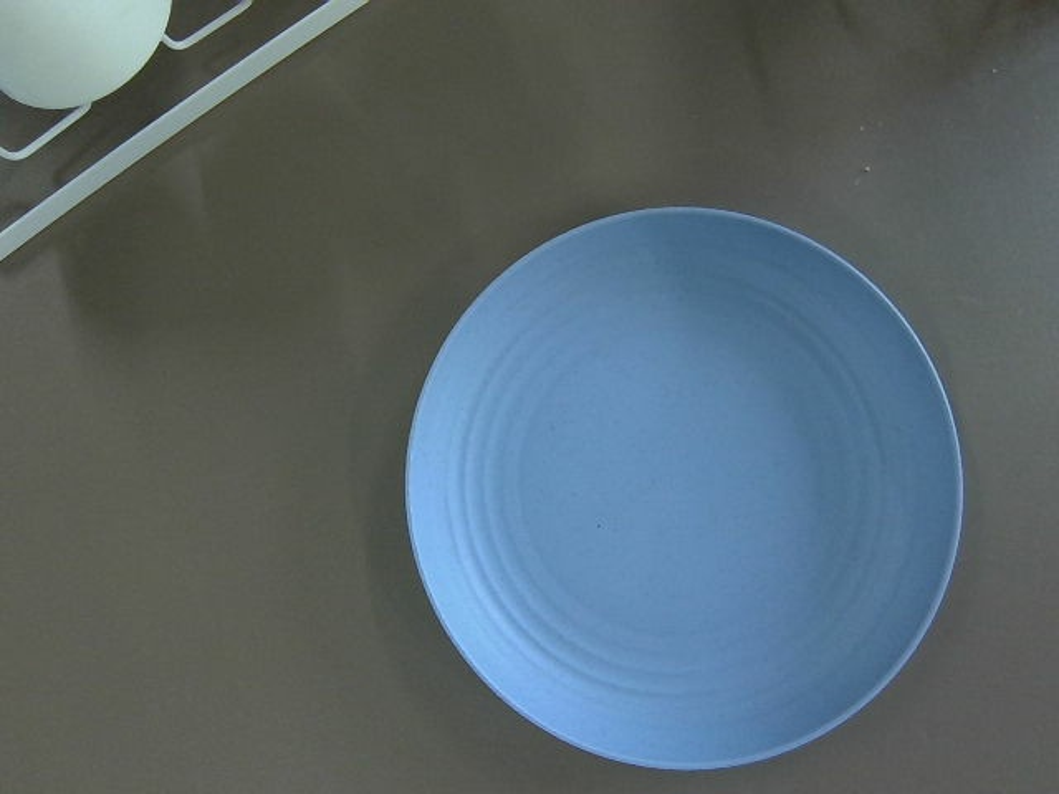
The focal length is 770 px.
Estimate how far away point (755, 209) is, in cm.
35.4
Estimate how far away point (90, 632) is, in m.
0.336
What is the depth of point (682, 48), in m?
0.362
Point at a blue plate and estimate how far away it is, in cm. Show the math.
Location: (685, 483)
Edge pixels: (407, 488), (960, 488)
Size in pixels = 960 − 407 = 553 px
True size ≈ 23.2 cm
Depth = focal length × true size / size in pixels = 770 × 23.2 / 553 = 32.3 cm
